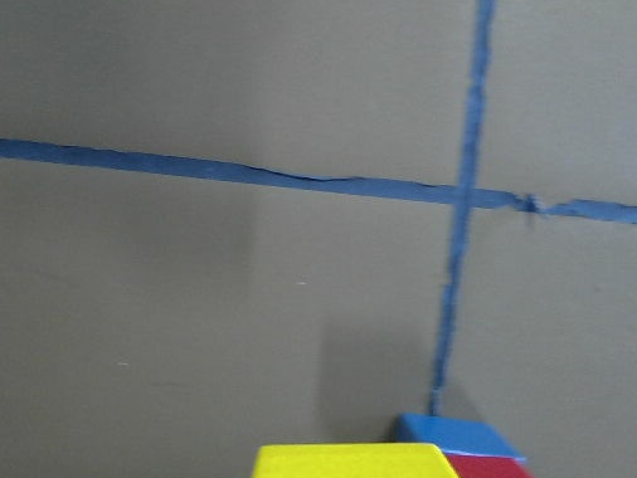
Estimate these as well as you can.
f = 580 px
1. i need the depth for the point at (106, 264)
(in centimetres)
30.1 centimeters
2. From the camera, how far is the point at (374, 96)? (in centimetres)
30.4 centimeters
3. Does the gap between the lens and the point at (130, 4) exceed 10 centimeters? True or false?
true
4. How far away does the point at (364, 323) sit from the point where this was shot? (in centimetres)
30.9 centimeters
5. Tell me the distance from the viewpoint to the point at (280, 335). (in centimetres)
30.7 centimeters
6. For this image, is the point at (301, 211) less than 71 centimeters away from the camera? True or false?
true
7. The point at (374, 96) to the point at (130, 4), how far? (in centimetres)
13.2 centimeters
